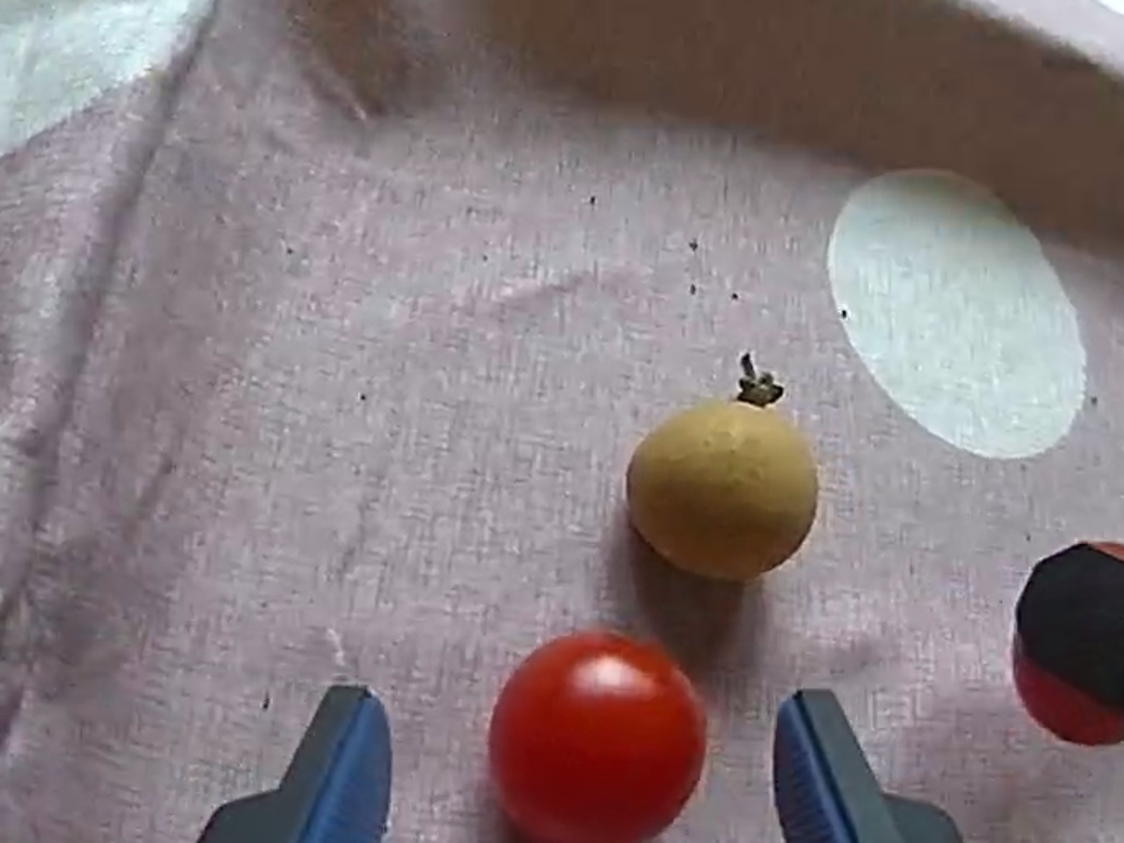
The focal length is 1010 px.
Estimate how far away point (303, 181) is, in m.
0.157
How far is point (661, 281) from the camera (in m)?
0.175
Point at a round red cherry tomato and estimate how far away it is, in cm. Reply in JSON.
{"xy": [598, 718], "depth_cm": 11.4}
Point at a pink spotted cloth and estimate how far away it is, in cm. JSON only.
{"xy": [41, 191], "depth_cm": 11.2}
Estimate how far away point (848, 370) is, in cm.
18.2
